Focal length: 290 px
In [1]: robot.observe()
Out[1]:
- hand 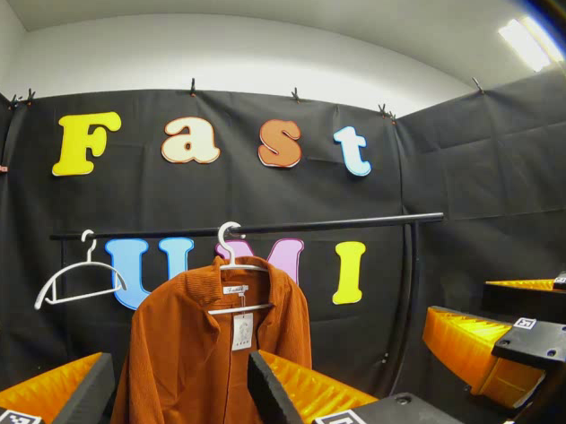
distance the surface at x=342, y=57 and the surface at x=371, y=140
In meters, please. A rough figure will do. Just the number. 1.0
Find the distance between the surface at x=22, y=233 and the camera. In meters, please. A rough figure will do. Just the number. 0.8
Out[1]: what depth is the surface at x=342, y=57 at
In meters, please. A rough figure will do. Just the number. 1.9
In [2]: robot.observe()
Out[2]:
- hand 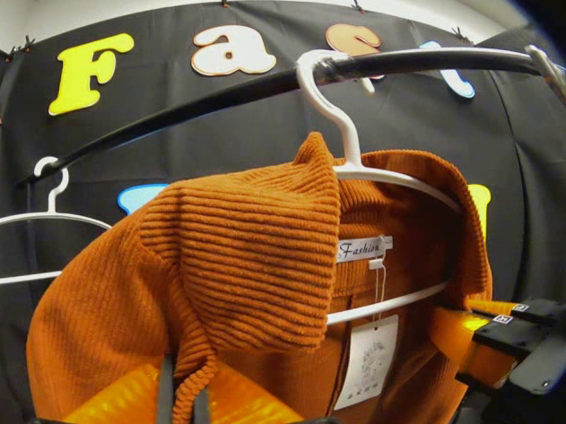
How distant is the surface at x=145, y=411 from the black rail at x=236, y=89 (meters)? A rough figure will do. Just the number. 0.2
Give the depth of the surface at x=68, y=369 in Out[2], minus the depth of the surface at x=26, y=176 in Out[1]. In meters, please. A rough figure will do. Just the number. -0.7
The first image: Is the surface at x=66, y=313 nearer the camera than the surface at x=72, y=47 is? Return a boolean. true
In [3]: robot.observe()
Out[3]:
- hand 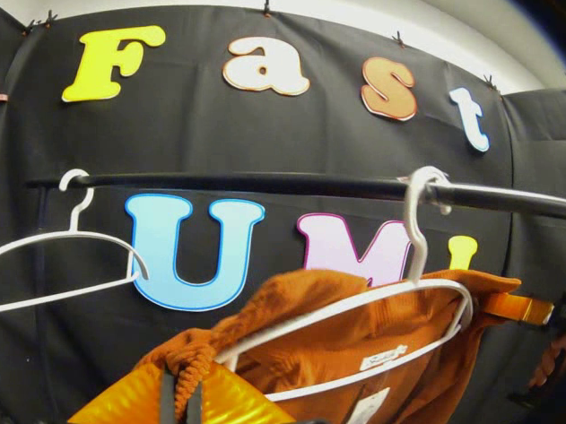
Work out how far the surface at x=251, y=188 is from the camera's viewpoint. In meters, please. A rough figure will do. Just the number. 0.2
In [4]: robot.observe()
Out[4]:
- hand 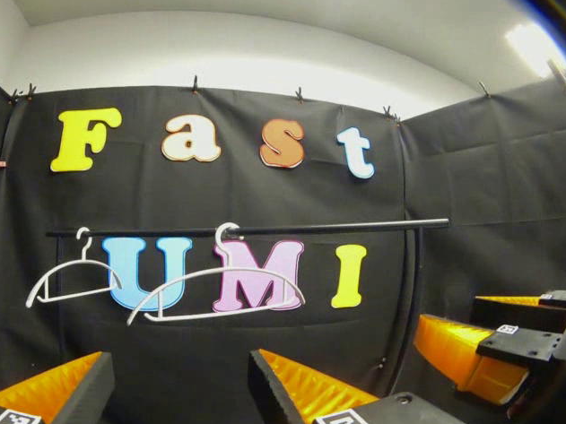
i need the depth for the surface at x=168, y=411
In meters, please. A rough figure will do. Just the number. 0.8
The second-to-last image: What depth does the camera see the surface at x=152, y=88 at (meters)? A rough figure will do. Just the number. 0.6
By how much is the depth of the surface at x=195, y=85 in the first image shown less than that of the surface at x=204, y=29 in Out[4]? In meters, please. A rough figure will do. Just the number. 0.4
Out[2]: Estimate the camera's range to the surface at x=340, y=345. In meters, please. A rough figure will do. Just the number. 0.2
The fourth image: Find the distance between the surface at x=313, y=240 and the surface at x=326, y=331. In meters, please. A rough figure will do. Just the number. 0.4
